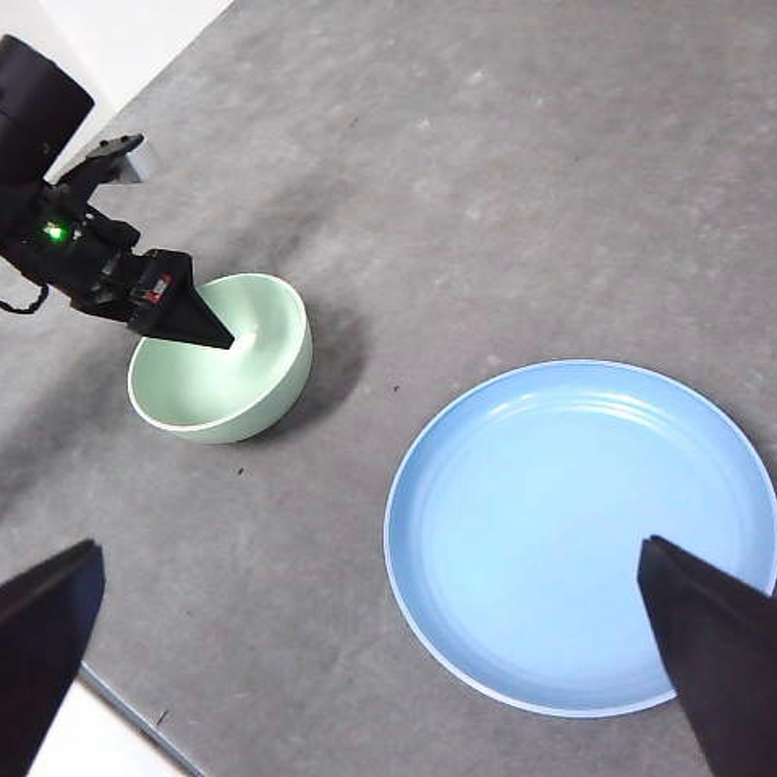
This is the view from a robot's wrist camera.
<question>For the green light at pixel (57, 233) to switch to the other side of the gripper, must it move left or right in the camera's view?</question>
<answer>right</answer>
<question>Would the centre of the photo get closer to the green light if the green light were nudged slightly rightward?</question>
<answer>yes</answer>
